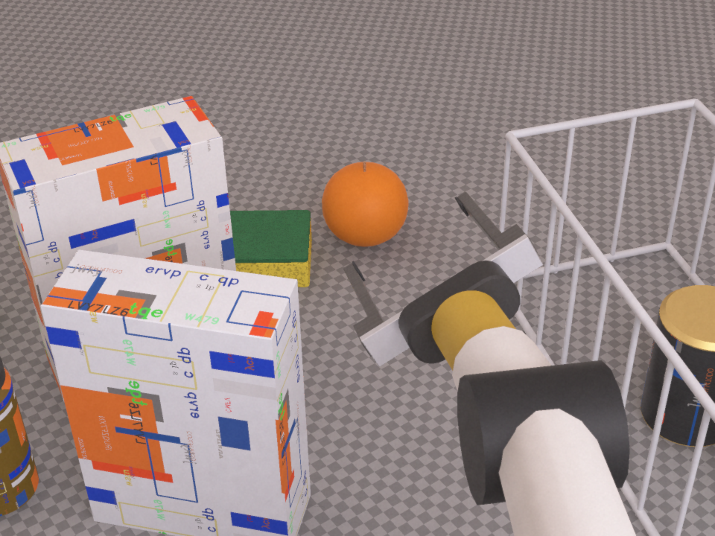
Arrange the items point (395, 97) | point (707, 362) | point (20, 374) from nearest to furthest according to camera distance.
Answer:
1. point (707, 362)
2. point (20, 374)
3. point (395, 97)

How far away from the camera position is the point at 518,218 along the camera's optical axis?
113.9cm

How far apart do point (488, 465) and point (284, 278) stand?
0.227 m

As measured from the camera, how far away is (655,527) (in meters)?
0.835

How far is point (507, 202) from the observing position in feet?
3.807

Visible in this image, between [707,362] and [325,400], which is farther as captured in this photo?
[325,400]

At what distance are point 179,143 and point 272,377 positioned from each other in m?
0.224

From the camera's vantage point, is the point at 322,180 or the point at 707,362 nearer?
the point at 707,362

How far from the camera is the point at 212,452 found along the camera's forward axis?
77.3cm

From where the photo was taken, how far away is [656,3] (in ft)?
4.911

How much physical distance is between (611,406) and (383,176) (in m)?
0.535

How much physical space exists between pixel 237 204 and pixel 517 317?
1.050 feet

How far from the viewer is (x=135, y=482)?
0.813 metres

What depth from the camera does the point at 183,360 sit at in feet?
2.372

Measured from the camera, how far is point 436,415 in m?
0.934

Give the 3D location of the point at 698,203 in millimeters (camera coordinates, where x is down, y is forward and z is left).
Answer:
(-64, 1153, -341)

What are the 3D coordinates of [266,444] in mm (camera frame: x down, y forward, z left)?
(115, 755, 60)
